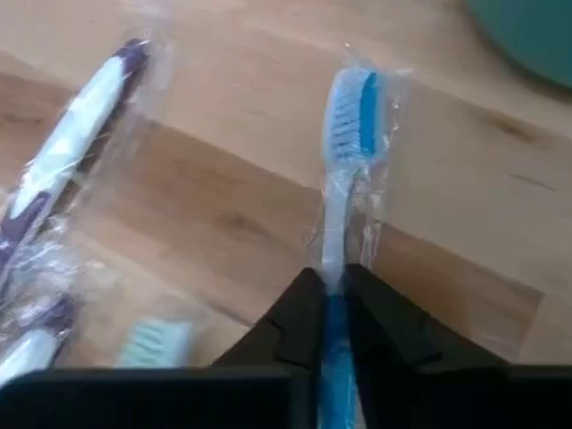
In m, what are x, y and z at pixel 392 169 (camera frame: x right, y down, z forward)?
(0.025, -0.011, 0.094)

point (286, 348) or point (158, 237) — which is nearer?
point (286, 348)

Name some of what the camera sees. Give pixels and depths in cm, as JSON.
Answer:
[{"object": "wrapped blue toothbrush", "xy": [347, 150], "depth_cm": 9.6}, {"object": "purple-handled toothbrush", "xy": [43, 186], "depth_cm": 10.9}]

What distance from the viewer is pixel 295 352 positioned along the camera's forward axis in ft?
0.20

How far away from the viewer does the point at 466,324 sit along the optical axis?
85mm

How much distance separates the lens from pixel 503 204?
88 millimetres

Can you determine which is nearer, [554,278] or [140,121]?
[554,278]

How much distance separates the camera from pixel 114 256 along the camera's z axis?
0.10m

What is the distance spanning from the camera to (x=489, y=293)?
8.5 centimetres

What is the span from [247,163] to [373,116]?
1.30 inches

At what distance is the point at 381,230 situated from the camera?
0.09 m

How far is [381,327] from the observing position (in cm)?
7.1

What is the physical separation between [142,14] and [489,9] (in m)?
0.09

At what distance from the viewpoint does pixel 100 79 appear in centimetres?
11.1

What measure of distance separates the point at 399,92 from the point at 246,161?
41 millimetres

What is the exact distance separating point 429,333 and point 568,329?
0.04m

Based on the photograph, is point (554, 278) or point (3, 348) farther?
point (3, 348)

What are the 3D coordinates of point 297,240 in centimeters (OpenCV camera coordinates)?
(0.3, 0.6, 9.5)
